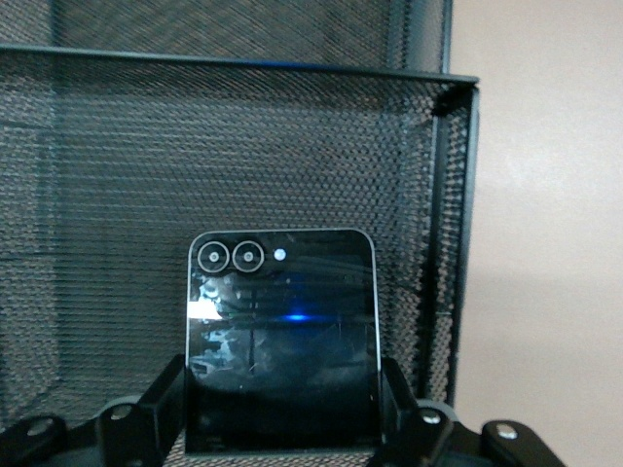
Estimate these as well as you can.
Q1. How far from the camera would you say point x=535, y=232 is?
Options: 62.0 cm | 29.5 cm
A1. 29.5 cm

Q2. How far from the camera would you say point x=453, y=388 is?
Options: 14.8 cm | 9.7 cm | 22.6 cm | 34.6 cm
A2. 14.8 cm

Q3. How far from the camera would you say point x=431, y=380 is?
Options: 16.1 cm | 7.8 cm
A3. 16.1 cm

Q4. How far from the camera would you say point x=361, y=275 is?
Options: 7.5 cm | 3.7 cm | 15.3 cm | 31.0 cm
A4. 15.3 cm

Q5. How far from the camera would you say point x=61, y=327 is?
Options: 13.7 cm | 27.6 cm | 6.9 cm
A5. 27.6 cm

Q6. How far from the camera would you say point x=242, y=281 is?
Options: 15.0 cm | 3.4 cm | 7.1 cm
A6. 15.0 cm

